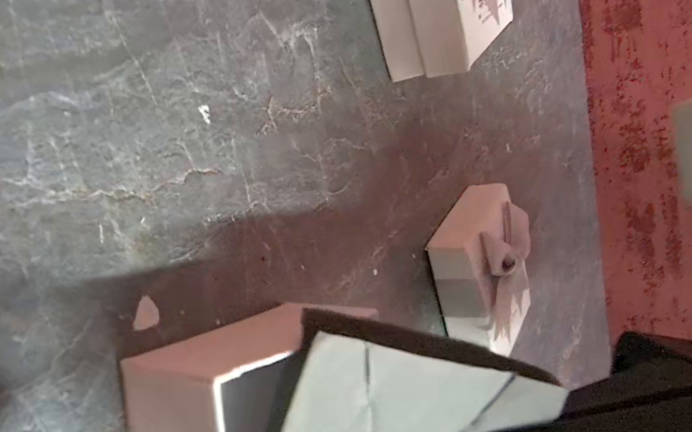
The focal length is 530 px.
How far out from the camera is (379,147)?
25.3 centimetres

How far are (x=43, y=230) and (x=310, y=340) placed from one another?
0.219 feet

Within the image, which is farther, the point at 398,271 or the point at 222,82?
the point at 398,271

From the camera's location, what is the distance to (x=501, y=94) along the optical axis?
408 millimetres

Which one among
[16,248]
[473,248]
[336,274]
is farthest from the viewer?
[473,248]

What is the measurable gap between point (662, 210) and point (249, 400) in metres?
0.646

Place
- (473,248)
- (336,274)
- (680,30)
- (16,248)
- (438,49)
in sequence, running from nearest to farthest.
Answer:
1. (16,248)
2. (336,274)
3. (438,49)
4. (473,248)
5. (680,30)

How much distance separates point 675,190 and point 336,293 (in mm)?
556

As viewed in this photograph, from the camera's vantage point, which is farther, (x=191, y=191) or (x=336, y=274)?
(x=336, y=274)

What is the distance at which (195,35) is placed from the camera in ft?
0.508

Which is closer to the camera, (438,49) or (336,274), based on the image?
(336,274)

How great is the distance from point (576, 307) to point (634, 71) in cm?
26.3

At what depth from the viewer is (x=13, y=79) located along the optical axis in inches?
4.05

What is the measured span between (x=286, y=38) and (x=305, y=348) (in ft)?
0.372

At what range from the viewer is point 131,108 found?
0.433 feet

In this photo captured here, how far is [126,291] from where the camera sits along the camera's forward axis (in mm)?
127

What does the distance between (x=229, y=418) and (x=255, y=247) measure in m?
0.070

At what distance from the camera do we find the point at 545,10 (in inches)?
20.70

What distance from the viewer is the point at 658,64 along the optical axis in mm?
661

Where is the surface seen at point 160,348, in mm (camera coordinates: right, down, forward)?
(-49, 34, 135)

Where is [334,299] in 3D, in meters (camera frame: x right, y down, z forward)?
(-0.007, 0.030, 0.213)

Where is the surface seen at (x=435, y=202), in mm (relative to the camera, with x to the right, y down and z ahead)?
(42, -7, 304)

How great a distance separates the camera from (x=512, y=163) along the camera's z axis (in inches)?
16.53
